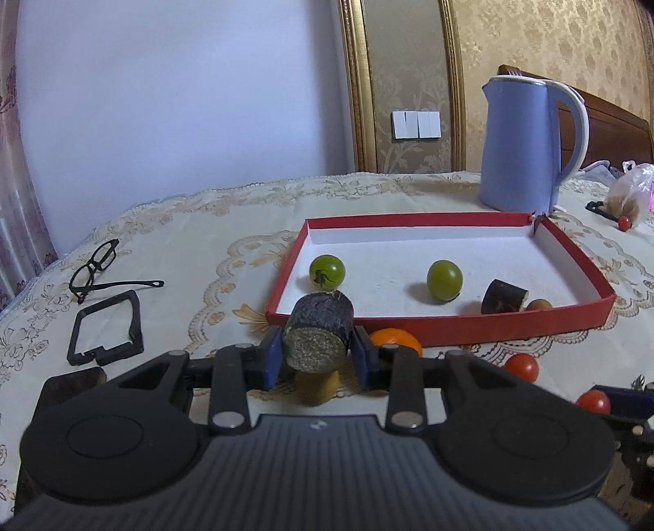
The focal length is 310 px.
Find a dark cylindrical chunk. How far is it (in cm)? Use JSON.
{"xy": [319, 337], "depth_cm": 13.7}
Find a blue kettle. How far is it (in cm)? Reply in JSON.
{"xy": [527, 143], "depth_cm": 37.1}
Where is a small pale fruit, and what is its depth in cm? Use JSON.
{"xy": [538, 305], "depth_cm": 19.9}
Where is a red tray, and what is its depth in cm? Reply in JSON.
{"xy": [450, 329], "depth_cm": 20.3}
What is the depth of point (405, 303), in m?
0.27
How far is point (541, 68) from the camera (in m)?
0.87
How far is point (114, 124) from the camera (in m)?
0.78
